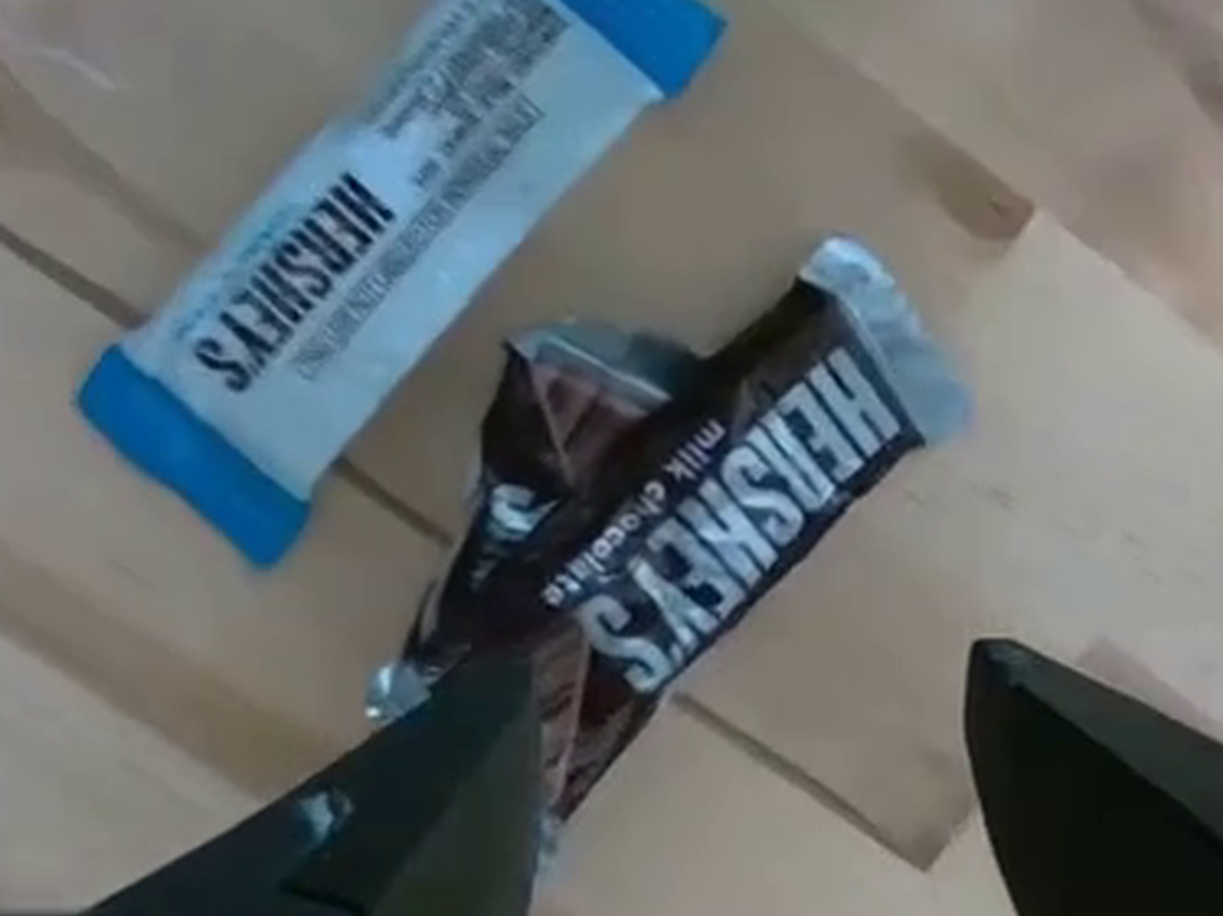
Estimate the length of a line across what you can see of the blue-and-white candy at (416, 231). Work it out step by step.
Physical size ≈ 2.7 cm
Edges: (313, 143), (479, 286)
Size in the image = sqrt((479 - 313)^2 + (286 - 143)^2) = 219 px
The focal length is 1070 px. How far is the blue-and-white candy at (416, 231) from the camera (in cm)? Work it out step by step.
Depth = focal length * physical size / size in the image = 1070 * 2.7 / 219 = 13.2 cm
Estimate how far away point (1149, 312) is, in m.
0.15
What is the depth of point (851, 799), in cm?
15.3
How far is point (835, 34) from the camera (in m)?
0.15
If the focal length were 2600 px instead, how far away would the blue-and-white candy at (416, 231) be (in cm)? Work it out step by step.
Depth = focal length * physical size / size in the image = 2600 * 2.7 / 219 = 32.1 cm
